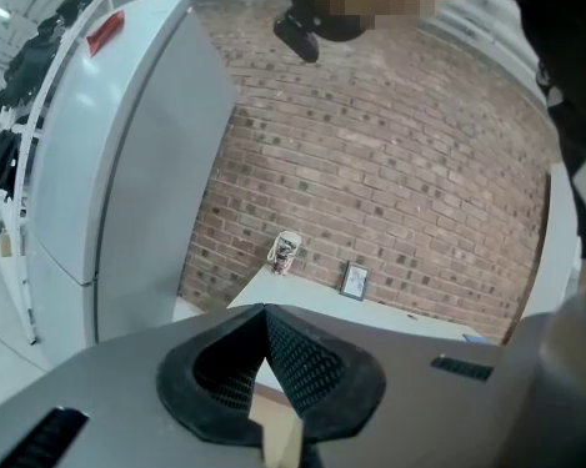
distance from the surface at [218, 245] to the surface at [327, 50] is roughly 118 cm
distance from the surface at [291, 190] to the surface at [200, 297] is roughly 73 cm
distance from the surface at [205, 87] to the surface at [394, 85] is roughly 90 cm
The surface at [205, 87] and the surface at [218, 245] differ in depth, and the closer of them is the surface at [205, 87].
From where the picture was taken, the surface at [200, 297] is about 90 cm away.
